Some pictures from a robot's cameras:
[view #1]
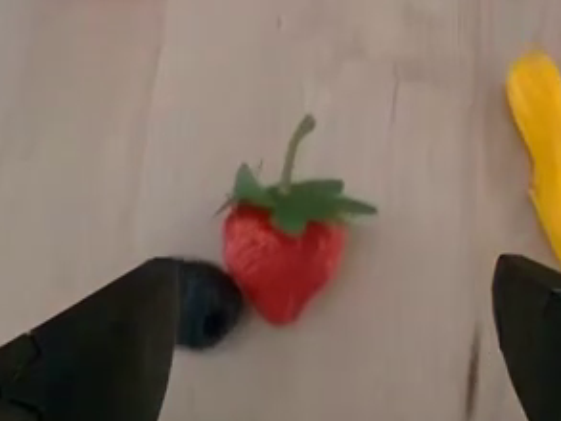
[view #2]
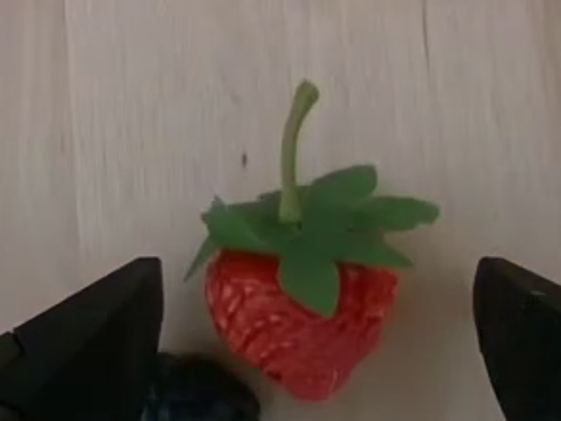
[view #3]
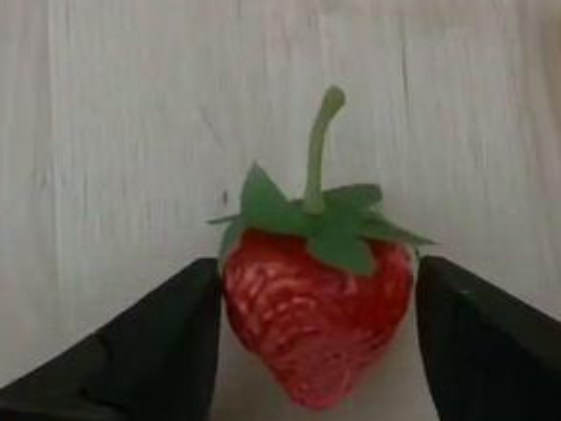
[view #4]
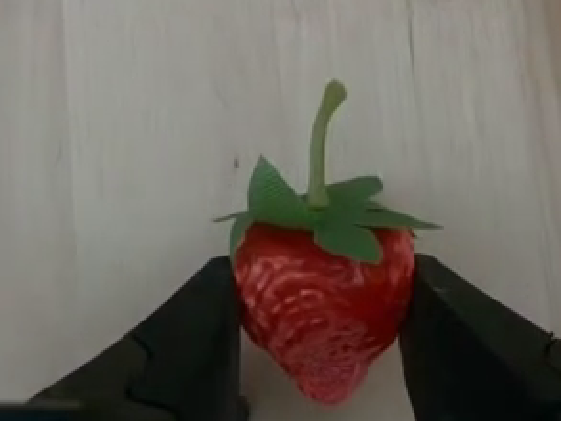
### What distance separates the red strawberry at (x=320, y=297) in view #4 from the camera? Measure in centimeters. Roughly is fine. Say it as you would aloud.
Nine centimetres.

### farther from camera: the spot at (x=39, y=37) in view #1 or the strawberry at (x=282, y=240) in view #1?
The spot at (x=39, y=37) in view #1.

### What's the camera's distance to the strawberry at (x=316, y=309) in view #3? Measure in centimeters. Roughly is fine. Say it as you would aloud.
Ten centimetres.

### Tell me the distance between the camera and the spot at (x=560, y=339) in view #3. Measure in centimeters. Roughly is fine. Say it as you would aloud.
Eight centimetres.

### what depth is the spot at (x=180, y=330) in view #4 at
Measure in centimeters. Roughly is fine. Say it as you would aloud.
Eight centimetres.

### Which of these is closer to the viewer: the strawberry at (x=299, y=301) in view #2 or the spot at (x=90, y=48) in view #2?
The strawberry at (x=299, y=301) in view #2.

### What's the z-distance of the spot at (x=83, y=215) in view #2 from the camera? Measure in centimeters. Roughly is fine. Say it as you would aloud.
Thirteen centimetres.

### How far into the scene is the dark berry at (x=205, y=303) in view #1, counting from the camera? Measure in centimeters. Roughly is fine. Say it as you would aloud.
Sixteen centimetres.

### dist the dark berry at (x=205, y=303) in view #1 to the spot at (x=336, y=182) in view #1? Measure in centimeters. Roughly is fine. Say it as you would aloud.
Five centimetres.

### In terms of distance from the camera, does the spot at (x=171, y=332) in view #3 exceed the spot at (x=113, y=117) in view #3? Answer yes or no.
No.

